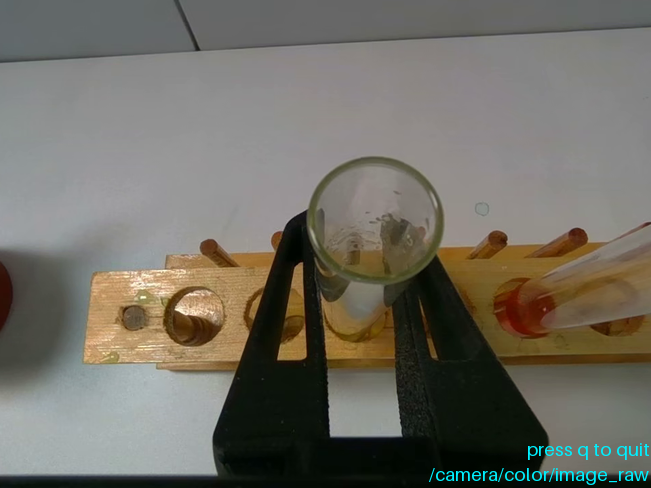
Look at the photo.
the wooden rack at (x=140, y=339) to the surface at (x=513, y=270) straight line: 5.6 inches
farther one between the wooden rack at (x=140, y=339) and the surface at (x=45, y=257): the surface at (x=45, y=257)
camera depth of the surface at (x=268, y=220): 10.5 inches
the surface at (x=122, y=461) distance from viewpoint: 8.9 inches
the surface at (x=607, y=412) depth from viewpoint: 8.8 inches
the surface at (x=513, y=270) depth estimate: 6.5 inches
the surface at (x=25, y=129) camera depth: 11.8 inches
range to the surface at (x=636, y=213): 10.1 inches
